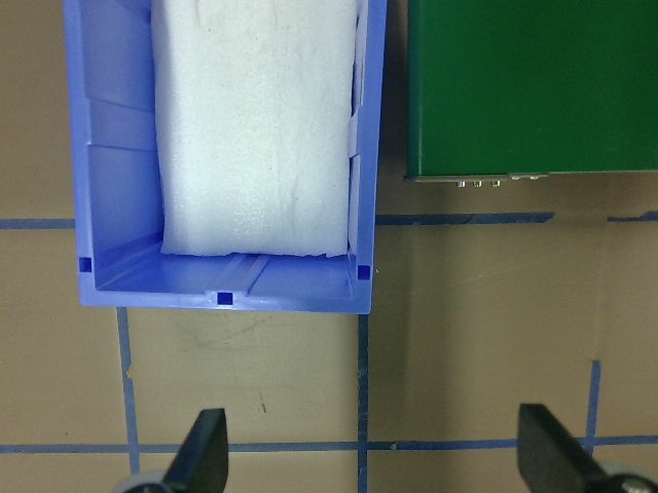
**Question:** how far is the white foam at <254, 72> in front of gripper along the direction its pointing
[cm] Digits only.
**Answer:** 26.5

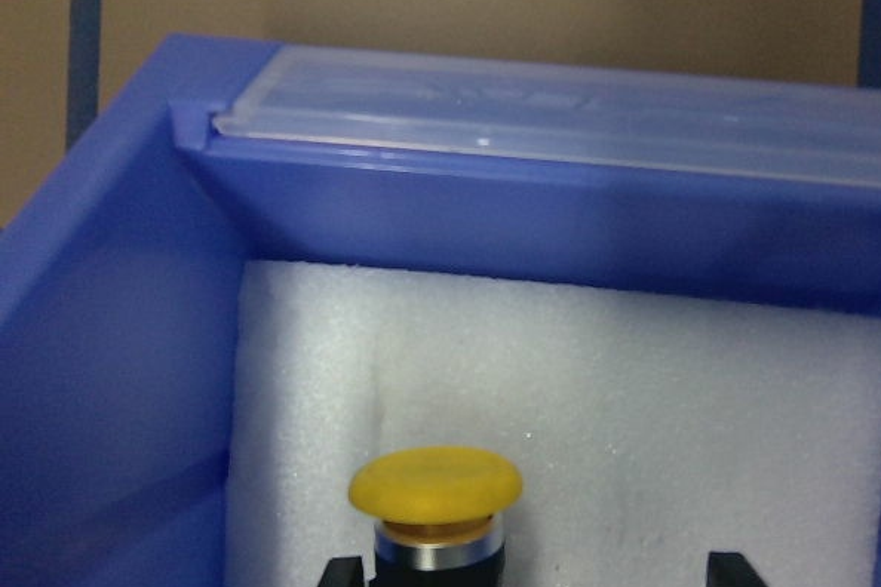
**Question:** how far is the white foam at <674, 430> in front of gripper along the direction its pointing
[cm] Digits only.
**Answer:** 2.3

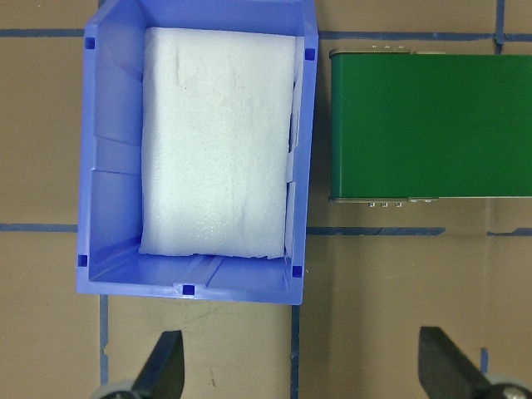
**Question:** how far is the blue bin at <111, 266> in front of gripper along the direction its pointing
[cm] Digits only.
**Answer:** 21.6

